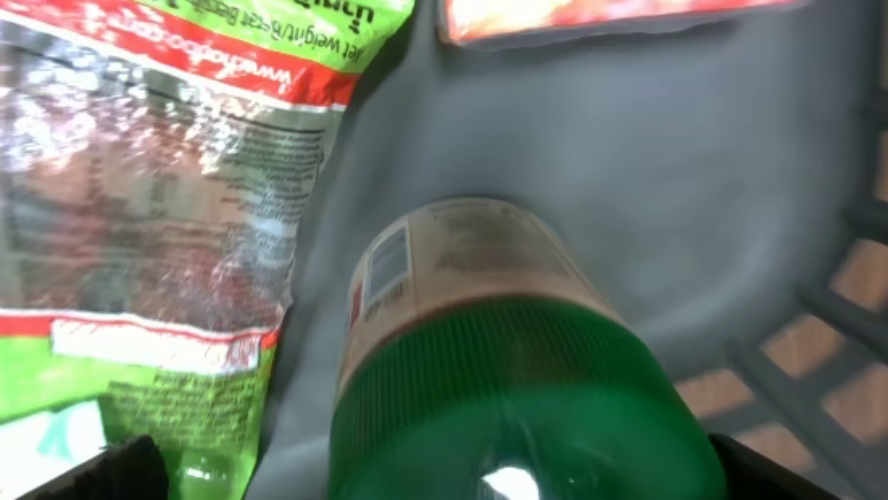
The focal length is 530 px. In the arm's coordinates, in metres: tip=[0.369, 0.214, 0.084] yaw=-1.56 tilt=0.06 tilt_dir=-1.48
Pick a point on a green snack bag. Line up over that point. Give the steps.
Green snack bag: at (131, 107)
Where the gripper would land: (417, 290)
Error right in the picture ≈ -0.052 m
Error up in the picture ≈ 0.059 m
Picture right, in the arm's axes = (cos(yaw), sin(yaw)) = (cos(-1.56), sin(-1.56)) = (0.011, -1.000)
Picture up, in the arm's axes = (-sin(yaw), cos(yaw)) = (1.000, 0.011)
Move = error right × picture right + error up × picture up = -0.052 × (0.011, -1.000) + 0.059 × (1.000, 0.011) = (0.058, 0.053) m
New position = tip + move = (0.369, 0.214) + (0.058, 0.053) = (0.427, 0.267) m
Distance to move = √(0.058² + 0.053²) = 0.079 m
Lined up to begin with (within 0.02 m)? 0.079 ≥ 0.02, so no
